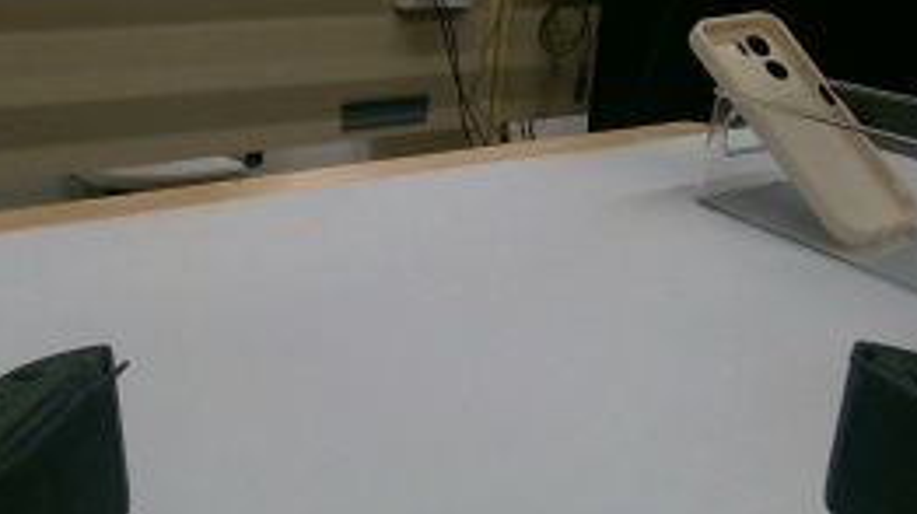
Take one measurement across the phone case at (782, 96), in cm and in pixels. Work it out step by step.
Real size ≈ 17.2 cm
Edges: (722, 17), (887, 234)
Apparent size = √((887 − 722)² + (234 − 17)²) = 273 px
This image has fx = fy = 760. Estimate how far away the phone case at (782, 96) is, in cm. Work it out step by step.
Depth = focal length × real size ÷ apparent size = 760 × 17.2 ÷ 273 = 47.9 cm
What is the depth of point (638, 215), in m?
0.477
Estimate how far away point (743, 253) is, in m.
0.424
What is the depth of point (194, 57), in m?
1.430
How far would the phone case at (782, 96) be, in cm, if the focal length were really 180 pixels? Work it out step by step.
Depth = focal length × real size ÷ apparent size = 180 × 17.2 ÷ 273 = 11.3 cm
